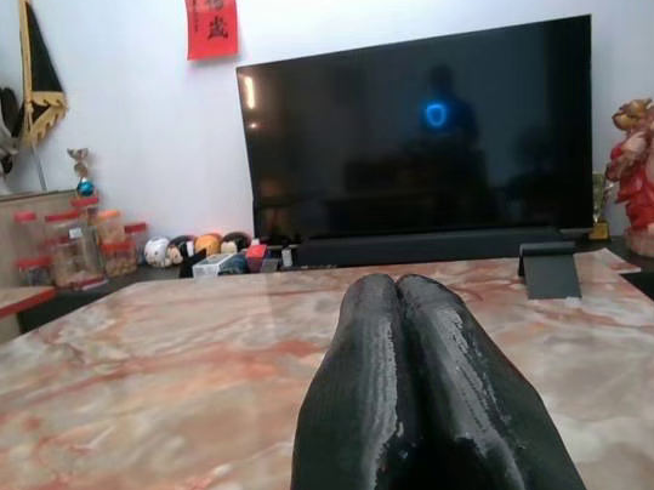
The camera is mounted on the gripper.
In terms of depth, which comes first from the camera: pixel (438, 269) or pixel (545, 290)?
pixel (545, 290)
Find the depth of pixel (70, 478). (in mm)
377
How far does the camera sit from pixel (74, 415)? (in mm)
474
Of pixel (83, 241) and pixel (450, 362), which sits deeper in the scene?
pixel (83, 241)
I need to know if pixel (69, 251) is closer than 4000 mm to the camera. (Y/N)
Y
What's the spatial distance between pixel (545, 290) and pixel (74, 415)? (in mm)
550
